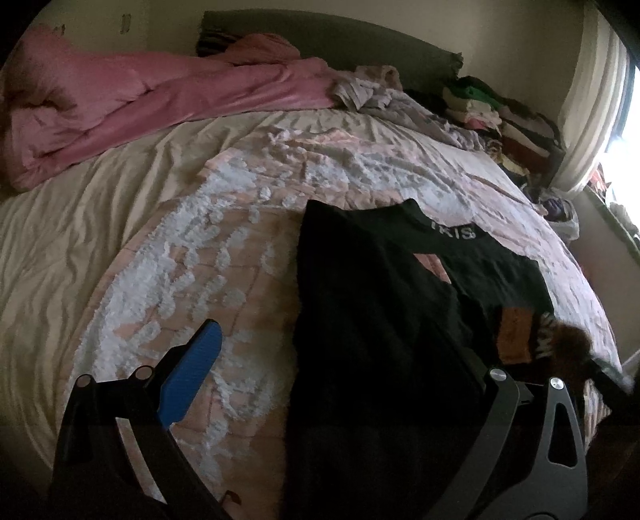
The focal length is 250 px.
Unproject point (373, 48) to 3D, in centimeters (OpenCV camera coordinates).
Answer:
(40.3, -153.6, 131.8)

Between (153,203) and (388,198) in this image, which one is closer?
(153,203)

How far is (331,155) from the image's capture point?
0.434 meters

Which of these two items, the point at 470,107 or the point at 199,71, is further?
the point at 470,107

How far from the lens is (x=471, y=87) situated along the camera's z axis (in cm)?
120.4

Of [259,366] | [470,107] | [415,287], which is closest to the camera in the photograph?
[259,366]

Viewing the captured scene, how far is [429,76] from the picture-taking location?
4.696ft

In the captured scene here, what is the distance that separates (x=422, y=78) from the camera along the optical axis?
56.71 inches

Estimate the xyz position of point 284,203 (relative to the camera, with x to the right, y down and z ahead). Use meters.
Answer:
(-0.042, -0.062, 0.288)

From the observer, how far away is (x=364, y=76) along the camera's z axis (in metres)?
1.300

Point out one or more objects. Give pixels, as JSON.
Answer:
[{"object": "pink duvet", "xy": [120, 100]}, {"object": "curtained window", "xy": [596, 100]}, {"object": "unmade bed", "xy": [80, 192]}]

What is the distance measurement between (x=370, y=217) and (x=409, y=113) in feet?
2.637

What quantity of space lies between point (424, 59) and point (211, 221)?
208.1cm

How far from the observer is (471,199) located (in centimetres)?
46.2

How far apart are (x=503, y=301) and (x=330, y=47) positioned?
1.901 metres

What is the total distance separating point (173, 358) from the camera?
0.242ft

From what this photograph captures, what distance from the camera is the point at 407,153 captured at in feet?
1.845

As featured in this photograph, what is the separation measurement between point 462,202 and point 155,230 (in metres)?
0.518
